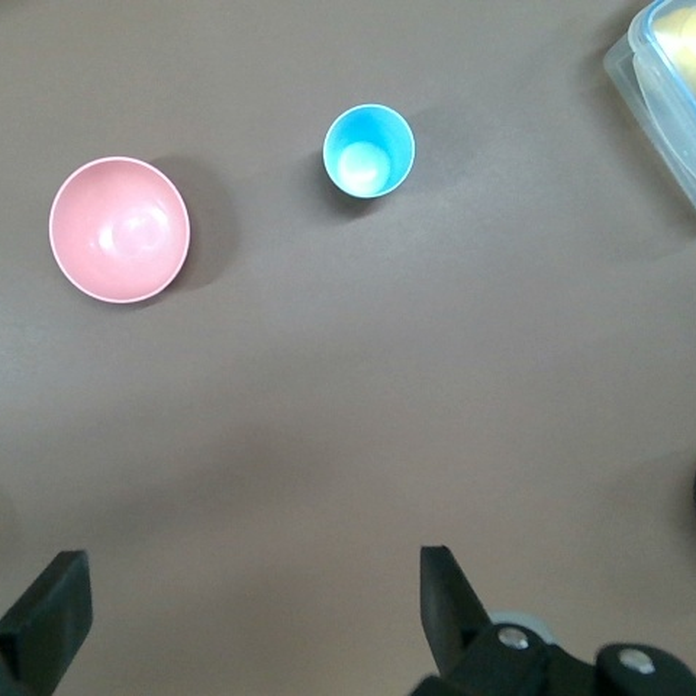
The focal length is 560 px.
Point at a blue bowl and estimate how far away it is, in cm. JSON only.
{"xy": [370, 138], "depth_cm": 53.1}
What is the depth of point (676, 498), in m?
0.567
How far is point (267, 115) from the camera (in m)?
0.549
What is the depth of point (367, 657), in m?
0.613
